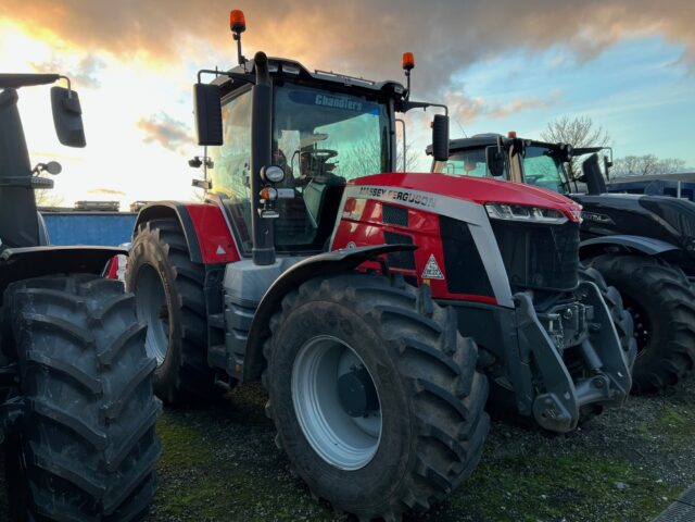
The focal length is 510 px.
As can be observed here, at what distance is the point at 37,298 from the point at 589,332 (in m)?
2.85

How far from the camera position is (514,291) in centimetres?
274

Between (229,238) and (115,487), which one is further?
(229,238)

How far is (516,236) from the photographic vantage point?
2.74m

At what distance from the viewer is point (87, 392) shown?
6.08 feet

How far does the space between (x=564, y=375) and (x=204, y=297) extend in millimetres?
2432

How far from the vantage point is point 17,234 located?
2469 mm

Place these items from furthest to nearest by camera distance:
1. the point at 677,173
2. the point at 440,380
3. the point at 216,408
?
the point at 677,173 → the point at 216,408 → the point at 440,380

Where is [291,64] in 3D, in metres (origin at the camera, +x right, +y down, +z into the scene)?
(-0.36, -1.27, 3.27)

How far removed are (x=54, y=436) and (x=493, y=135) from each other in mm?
6393

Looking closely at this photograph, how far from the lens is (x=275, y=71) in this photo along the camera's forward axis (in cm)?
326

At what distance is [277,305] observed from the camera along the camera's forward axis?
293 centimetres

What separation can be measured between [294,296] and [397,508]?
117 cm

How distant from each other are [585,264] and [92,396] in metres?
4.44

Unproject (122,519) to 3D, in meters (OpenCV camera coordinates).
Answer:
(-0.86, 0.98, 1.92)

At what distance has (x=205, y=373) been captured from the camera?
147 inches

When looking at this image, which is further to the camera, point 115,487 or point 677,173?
point 677,173

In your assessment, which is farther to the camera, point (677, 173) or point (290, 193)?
point (677, 173)

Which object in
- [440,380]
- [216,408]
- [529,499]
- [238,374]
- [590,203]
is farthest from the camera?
[590,203]

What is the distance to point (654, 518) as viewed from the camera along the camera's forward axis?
2.59 meters

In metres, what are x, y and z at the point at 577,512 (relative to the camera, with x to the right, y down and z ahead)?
(1.20, 1.31, 2.64)

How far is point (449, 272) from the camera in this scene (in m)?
2.81

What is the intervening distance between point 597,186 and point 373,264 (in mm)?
4593
